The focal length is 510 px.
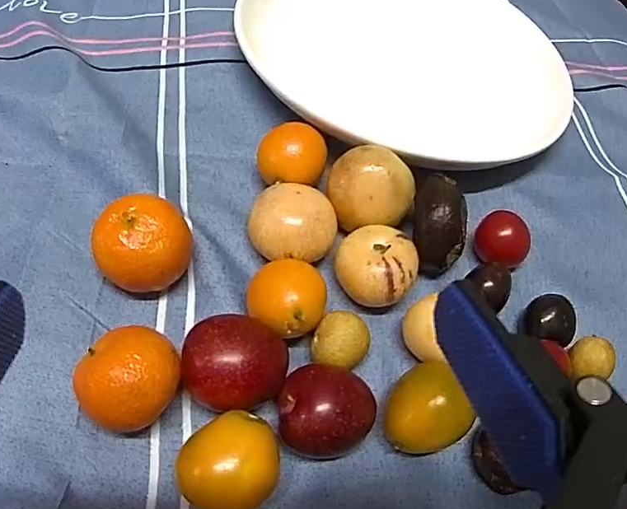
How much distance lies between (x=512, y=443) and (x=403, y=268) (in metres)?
0.149

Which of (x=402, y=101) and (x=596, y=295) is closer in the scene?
(x=596, y=295)

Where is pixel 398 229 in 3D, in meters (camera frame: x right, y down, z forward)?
(0.045, -0.012, 0.265)

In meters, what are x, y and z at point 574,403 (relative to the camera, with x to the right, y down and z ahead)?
(0.044, 0.027, 0.075)

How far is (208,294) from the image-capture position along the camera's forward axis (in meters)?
0.236

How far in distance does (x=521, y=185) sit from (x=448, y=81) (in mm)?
103

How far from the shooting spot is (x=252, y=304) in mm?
214

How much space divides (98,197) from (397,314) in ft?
0.546

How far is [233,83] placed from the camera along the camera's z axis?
0.319 m

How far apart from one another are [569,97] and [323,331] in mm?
250

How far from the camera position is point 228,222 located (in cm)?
26.2

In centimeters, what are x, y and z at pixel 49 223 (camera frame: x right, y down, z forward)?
(-13.6, -1.2, 23.9)

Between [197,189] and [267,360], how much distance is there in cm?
11.9

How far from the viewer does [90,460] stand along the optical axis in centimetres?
18.3

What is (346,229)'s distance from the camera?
0.259 m

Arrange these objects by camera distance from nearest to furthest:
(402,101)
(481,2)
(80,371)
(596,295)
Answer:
(80,371) < (596,295) < (402,101) < (481,2)

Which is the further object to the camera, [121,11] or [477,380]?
[121,11]

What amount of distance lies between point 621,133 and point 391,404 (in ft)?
1.002

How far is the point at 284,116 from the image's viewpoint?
31.0cm

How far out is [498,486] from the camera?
0.647 ft

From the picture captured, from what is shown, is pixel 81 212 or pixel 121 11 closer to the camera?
pixel 81 212

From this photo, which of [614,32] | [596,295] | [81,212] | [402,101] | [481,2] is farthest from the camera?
[614,32]

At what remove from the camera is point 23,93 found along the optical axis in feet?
0.894
